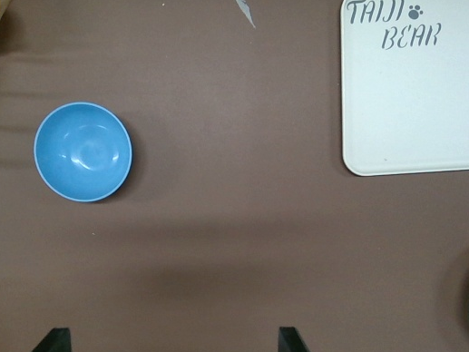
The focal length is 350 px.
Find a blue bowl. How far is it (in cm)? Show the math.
Position in the image: (83, 151)
Opposite edges: (82, 102), (82, 201)
Span in pixels = 201 - 102 = 99 px
Physical span: about 13.6 cm
Depth = focal length * physical span / span in pixels = 350 * 13.6 / 99 = 48.1 cm
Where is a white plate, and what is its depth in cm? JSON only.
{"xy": [414, 34], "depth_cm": 49.4}
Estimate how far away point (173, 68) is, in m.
0.508
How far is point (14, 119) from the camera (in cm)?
52.2
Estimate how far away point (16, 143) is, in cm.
52.7
